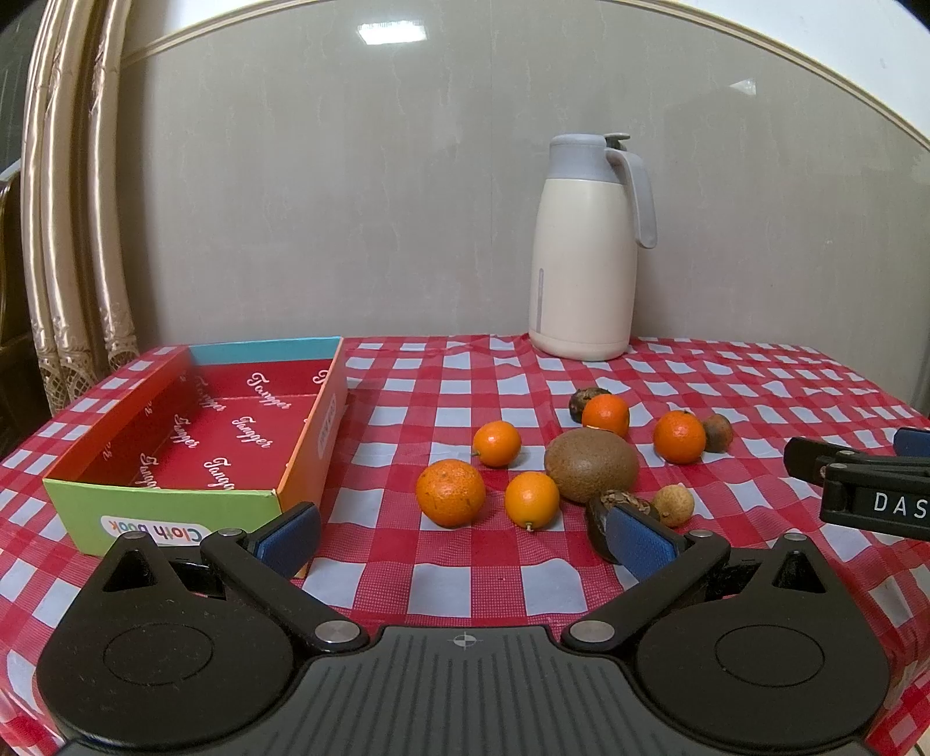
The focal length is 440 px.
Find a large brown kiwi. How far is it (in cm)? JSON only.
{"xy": [589, 464], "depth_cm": 24.7}
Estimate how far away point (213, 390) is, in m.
0.385
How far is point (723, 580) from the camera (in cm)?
8.0
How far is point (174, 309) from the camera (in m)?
0.597
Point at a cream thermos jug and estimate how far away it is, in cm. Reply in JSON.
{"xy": [587, 250], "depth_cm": 44.2}
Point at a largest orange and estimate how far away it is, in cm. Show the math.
Location: (451, 492)
Edges: (424, 469), (477, 515)
Size in the image = √((477 - 424)² + (515 - 469)²) = 70 px
True size ≈ 4.0 cm
Distance = focal length · true size / size in the image = 440 · 4.0 / 70 = 25.1 cm
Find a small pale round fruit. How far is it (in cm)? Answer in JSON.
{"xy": [673, 504], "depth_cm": 23.0}
